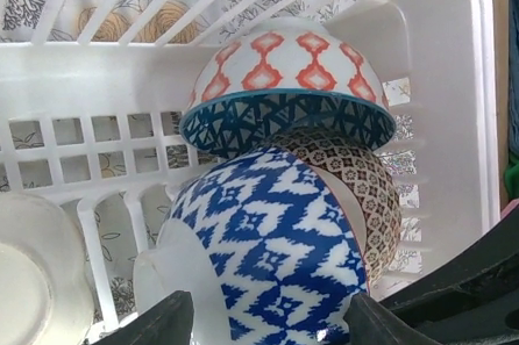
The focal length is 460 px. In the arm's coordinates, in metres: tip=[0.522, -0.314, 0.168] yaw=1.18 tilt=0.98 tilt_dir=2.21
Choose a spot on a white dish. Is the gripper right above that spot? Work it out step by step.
White dish: at (29, 292)
Going straight down, the gripper lands at: (269, 297)
Offset right in the picture ≈ -0.054 m
Offset up in the picture ≈ -0.008 m
Picture right, in the arm's axes = (cos(yaw), sin(yaw)) = (cos(1.18), sin(1.18)) = (0.381, 0.925)
Picture up, in the arm's axes = (-sin(yaw), cos(yaw)) = (-0.925, 0.381)
Move = offset right × picture right + offset up × picture up = -0.054 × (0.381, 0.925) + (-0.008) × (-0.925, 0.381) = (-0.013, -0.053) m
Target = tip + move = (0.522, -0.314) + (-0.013, -0.053) = (0.509, -0.367) m
Length of the move = √((-0.013)² + (-0.053)²) = 0.055 m
Lined up (within 0.02 m)? 0.055 ≥ 0.02, so no
